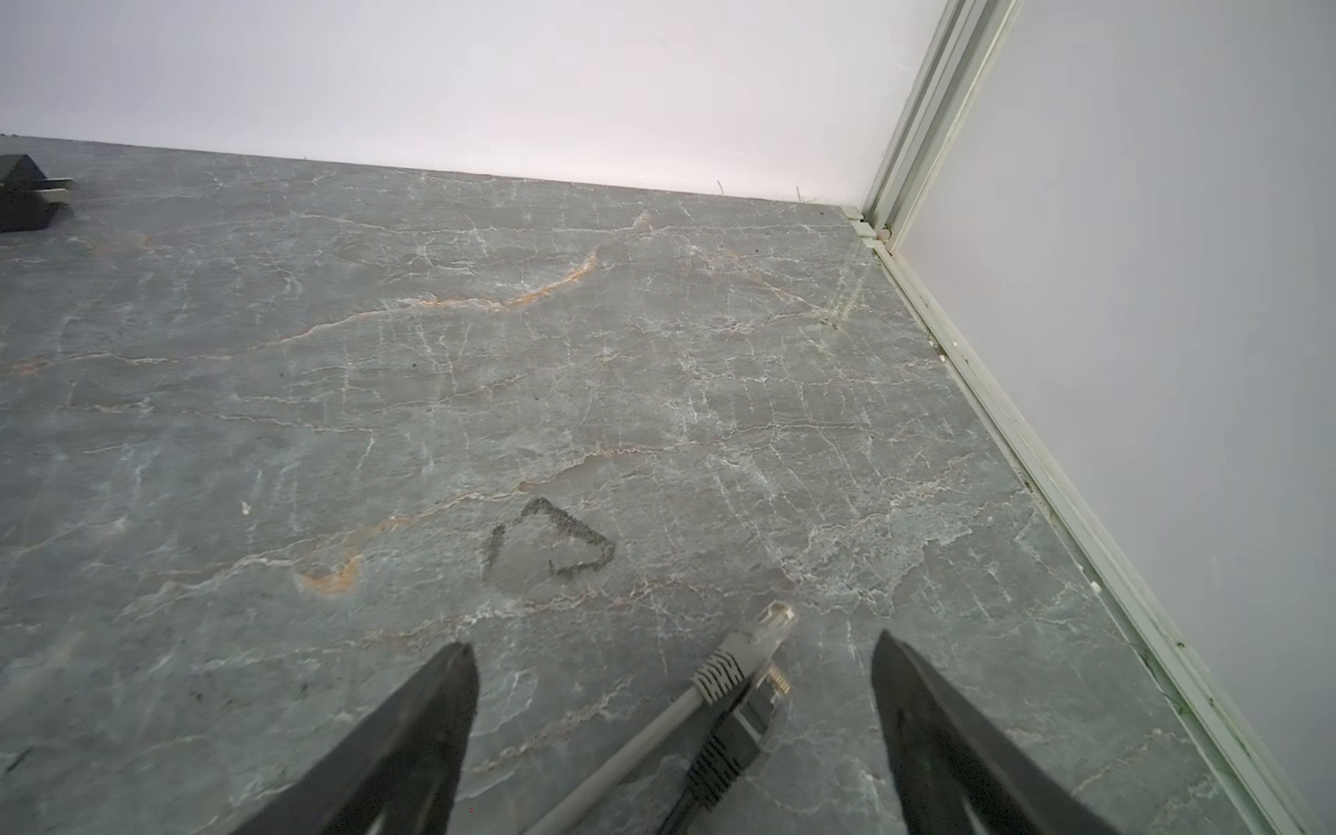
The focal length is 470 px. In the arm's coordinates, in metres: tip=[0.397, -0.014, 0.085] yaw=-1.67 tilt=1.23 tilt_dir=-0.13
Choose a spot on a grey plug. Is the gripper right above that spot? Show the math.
Grey plug: at (752, 644)
Spot straight below the gripper: (647, 745)
Gap right in the image ≈ 0.035 m
Gap up in the image ≈ 0.026 m
Image right, in the arm's axes = (cos(yaw), sin(yaw)) = (cos(-1.67), sin(-1.67)) = (-0.099, -0.995)
Image up, in the arm's axes = (-sin(yaw), cos(yaw)) = (0.995, -0.099)
Move = gap right × image right + gap up × image up = 0.035 × (-0.099, -0.995) + 0.026 × (0.995, -0.099) = (0.022, -0.037) m
Goal = tip + move = (0.397, -0.014) + (0.022, -0.037) = (0.419, -0.051) m
Distance to move = √(0.022² + (-0.037)²) = 0.043 m
Lined up (within 0.02 m)? 0.043 ≥ 0.02, so no
